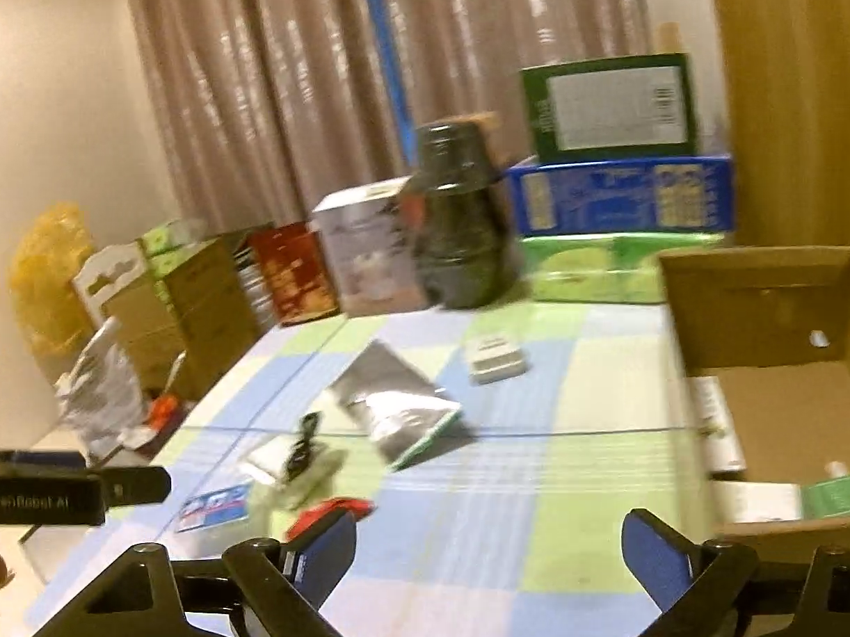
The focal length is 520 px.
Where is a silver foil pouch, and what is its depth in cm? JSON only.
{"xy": [391, 401], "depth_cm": 48.8}
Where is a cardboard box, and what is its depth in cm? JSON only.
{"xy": [627, 194], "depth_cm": 56.7}
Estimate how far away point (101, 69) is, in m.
1.301
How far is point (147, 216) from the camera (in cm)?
168.2
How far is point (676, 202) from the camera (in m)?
0.549
